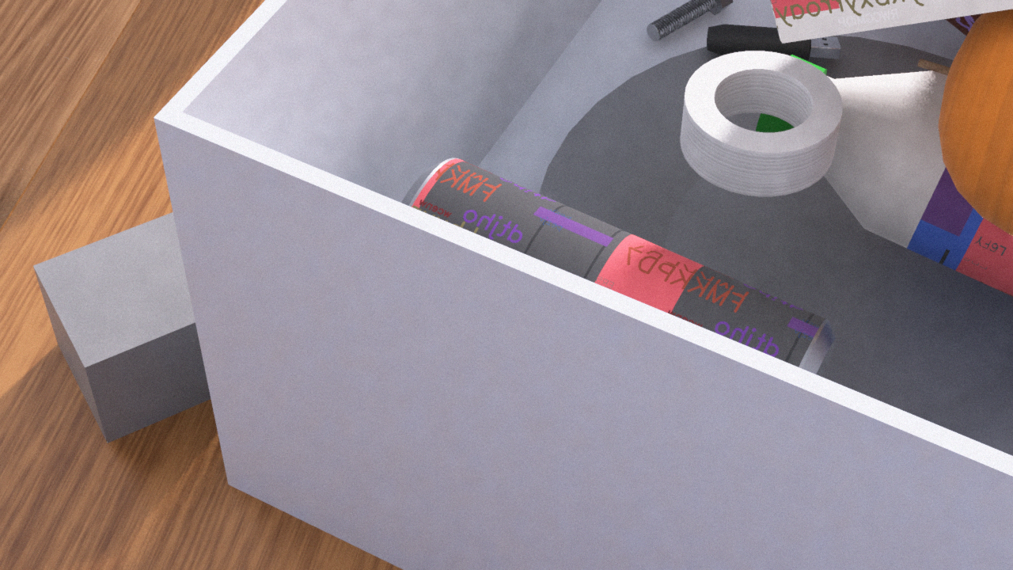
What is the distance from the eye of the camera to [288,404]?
474 millimetres

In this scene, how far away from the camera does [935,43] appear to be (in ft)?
2.213

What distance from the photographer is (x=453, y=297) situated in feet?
1.292

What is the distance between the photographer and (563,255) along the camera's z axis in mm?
475

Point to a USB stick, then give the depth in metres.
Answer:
(768, 41), 0.634 metres

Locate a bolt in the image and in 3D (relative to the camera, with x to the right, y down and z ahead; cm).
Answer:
(684, 17), at (7.4, -11.1, 66.9)

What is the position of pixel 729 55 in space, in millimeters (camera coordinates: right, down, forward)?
(75, -77, 539)

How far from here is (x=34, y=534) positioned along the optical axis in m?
0.519

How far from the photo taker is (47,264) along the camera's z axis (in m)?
0.535

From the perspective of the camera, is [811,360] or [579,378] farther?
[811,360]

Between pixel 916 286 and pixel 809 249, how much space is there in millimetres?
41

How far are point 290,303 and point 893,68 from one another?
31.4cm

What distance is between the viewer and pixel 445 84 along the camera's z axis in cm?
55.9

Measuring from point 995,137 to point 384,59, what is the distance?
7.28 inches

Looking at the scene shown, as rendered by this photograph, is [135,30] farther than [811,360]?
Yes

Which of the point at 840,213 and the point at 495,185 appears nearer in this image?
the point at 495,185

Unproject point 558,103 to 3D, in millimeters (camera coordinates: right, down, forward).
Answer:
(21, -73, 646)

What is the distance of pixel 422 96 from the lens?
544 mm
